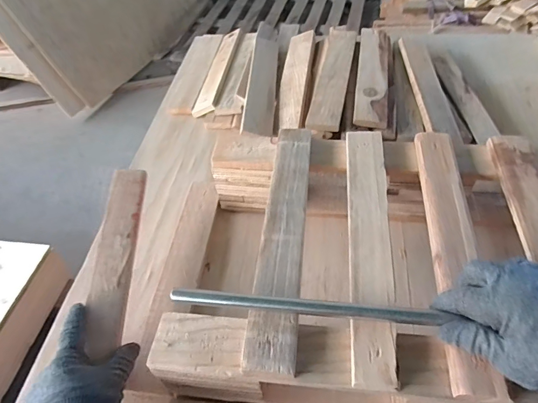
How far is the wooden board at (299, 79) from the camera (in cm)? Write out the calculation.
Opposite edges: (302, 33), (287, 129)
Actual span ≈ 20.9 cm
Span in the image = √((302 − 287)² + (129 − 33)²) = 97 px
Focal length ≈ 380 px
Depth = focal length × actual span ÷ span in the image = 380 × 20.9 ÷ 97 = 81.9 cm
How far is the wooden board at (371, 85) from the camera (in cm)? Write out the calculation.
Opposite edges: (378, 30), (369, 128)
Actual span ≈ 20.1 cm
Span in the image = √((378 − 369)² + (128 − 30)²) = 98 px
Depth = focal length × actual span ÷ span in the image = 380 × 20.1 ÷ 98 = 77.9 cm
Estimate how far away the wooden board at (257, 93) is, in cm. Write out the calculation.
Opposite edges: (269, 39), (256, 134)
Actual span ≈ 20.3 cm
Span in the image = √((269 − 256)² + (134 − 39)²) = 96 px
Depth = focal length × actual span ÷ span in the image = 380 × 20.3 ÷ 96 = 80.4 cm
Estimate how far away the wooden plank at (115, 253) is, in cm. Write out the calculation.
Opposite edges: (126, 169), (97, 359)
Actual span ≈ 27.0 cm
Span in the image = √((126 − 97)² + (359 − 169)²) = 192 px
Depth = focal length × actual span ÷ span in the image = 380 × 27.0 ÷ 192 = 53.4 cm
